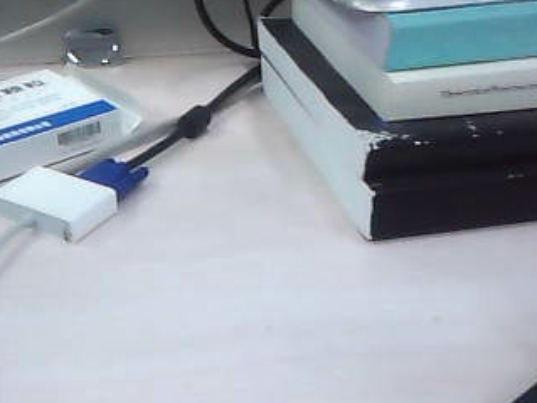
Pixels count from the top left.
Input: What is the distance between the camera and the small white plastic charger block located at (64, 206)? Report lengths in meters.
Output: 0.41
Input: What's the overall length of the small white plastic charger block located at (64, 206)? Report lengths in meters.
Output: 0.06
